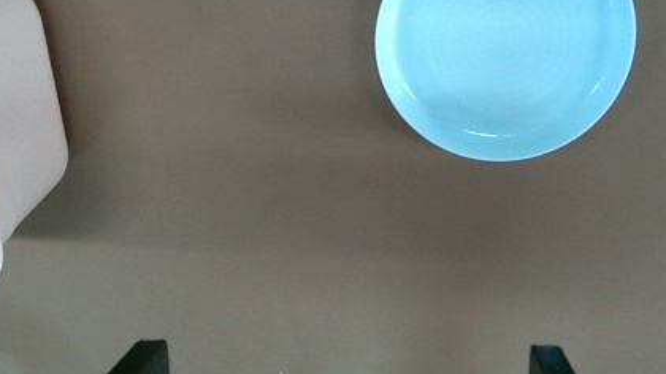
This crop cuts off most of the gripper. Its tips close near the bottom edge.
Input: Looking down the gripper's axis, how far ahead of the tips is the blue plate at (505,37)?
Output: 30.0 centimetres
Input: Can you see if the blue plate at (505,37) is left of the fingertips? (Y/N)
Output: N
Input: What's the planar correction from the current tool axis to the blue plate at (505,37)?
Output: right: 9.4 centimetres, up: 9.8 centimetres
